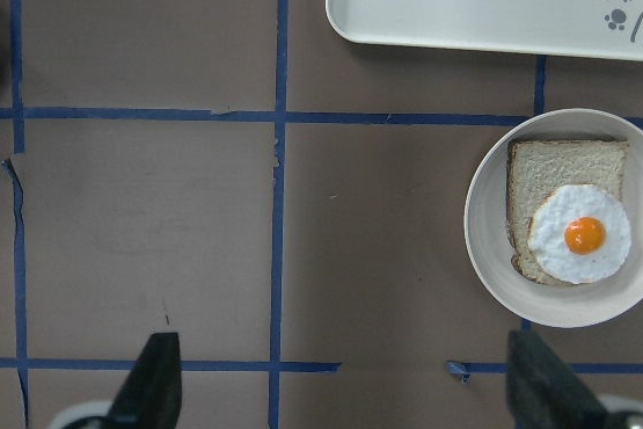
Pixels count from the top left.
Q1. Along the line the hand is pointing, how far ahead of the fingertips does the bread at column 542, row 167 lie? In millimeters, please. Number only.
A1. 325

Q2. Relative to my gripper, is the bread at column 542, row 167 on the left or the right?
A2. right

